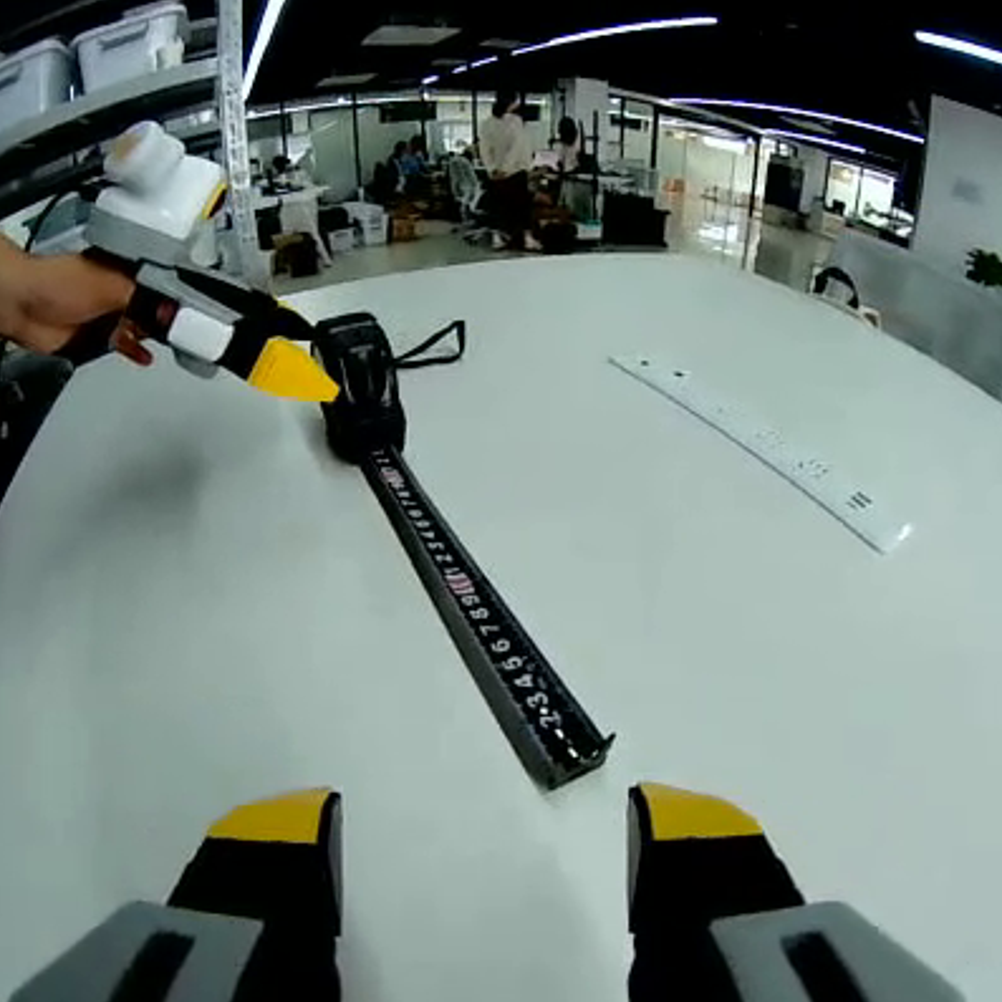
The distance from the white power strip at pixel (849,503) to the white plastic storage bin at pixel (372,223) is 506.5 centimeters.
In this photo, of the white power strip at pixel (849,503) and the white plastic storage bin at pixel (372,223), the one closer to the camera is the white power strip.
